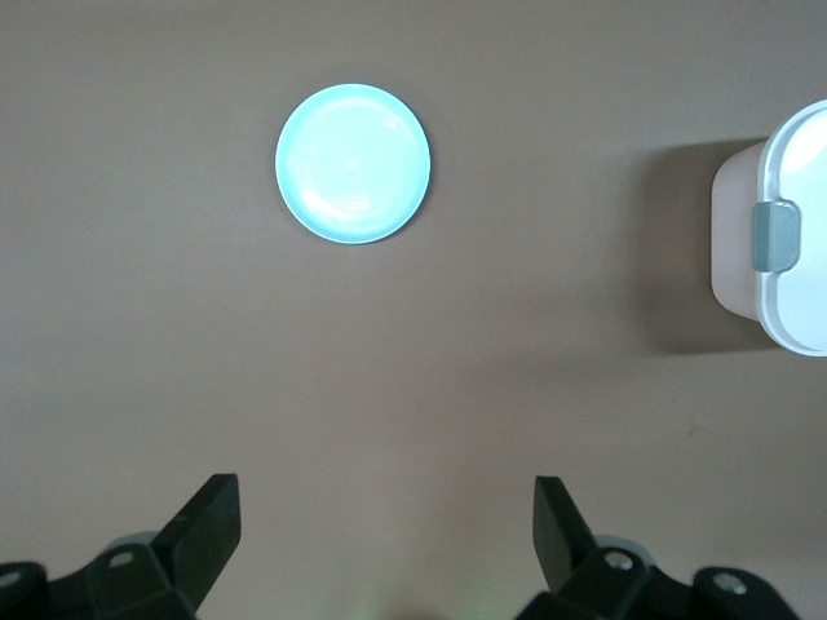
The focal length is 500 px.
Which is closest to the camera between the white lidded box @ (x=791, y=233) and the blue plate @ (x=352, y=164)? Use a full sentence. In this photo, of the white lidded box @ (x=791, y=233) and the blue plate @ (x=352, y=164), the one closer to the camera is the white lidded box.
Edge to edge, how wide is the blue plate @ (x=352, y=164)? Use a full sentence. The true width of the blue plate @ (x=352, y=164) is 7.3 in.
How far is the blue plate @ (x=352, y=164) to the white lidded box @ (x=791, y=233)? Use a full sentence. Going straight from the blue plate @ (x=352, y=164) to the white lidded box @ (x=791, y=233) covers 18.2 in.
